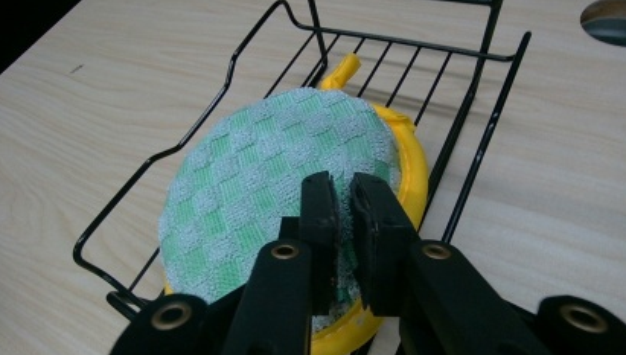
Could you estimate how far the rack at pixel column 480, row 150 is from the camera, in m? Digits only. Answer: 0.135
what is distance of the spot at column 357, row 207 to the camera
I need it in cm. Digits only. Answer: 8.7
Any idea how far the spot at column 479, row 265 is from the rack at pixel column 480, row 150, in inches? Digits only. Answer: 2.3
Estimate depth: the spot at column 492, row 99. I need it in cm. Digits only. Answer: 20.2
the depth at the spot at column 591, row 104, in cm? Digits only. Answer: 18.5
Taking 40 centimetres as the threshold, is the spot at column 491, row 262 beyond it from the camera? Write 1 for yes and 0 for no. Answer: 0
